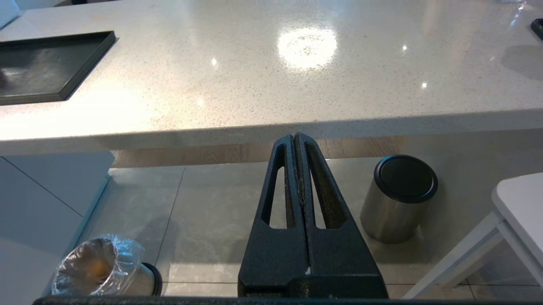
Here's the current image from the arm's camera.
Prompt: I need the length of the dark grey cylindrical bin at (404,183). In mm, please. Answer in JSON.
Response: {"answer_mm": 347}

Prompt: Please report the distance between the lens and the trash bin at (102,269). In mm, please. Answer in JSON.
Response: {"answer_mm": 938}

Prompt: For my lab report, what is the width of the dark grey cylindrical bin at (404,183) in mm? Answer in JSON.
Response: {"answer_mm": 193}

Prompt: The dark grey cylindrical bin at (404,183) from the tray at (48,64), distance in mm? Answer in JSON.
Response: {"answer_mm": 1017}

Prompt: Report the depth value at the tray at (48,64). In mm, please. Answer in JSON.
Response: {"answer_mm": 591}

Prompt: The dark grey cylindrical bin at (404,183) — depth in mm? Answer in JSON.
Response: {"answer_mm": 895}

